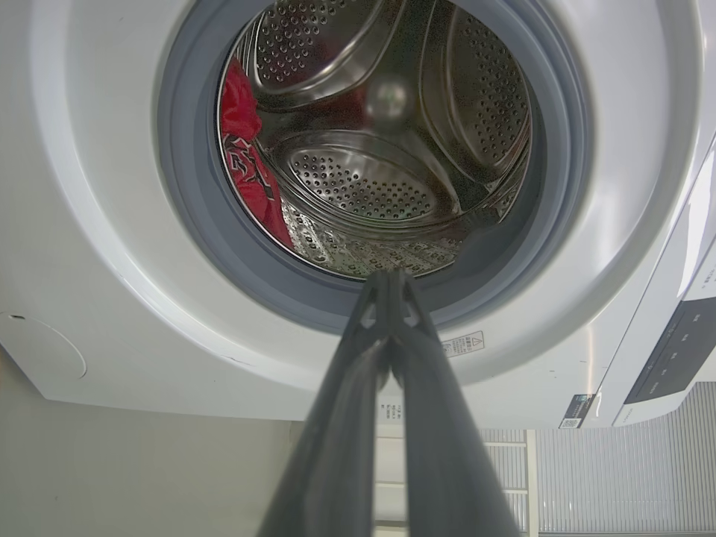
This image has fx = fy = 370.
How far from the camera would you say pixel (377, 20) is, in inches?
It's 21.6 in away.
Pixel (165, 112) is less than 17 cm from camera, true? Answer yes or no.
no
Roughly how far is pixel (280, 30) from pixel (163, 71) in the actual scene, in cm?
Somewhere around 39.3 cm.
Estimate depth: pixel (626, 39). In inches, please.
Estimated at 8.6 in.
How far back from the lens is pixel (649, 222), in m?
Approximately 0.274 m.
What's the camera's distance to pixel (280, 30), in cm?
I'd say 59.1 cm.
